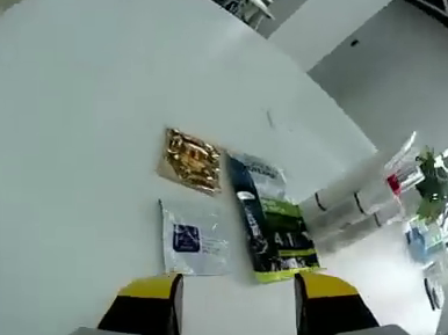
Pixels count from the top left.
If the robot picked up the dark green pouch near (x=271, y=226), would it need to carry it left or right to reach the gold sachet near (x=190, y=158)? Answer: left
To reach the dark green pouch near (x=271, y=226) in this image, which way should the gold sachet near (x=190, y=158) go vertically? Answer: down
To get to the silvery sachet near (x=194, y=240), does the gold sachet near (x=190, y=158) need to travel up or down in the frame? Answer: down
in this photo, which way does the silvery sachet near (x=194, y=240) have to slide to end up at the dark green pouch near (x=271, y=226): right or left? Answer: right
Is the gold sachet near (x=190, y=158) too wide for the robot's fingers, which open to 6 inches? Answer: no
